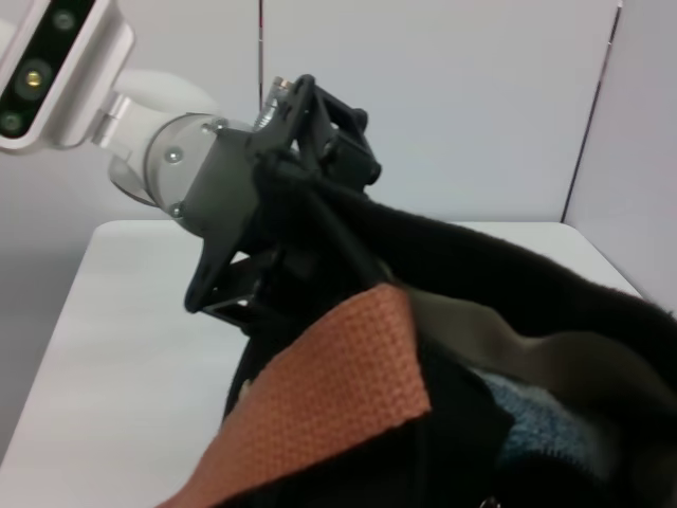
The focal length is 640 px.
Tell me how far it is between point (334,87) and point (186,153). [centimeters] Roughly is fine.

Somewhere around 48cm.

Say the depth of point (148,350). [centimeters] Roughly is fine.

55cm or so.

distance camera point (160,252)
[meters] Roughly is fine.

It's about 0.70m away.

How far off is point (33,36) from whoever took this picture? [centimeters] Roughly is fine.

It's roughly 28cm from the lens.

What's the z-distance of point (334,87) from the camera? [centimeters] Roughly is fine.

74cm, roughly.

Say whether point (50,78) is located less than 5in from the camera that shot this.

No

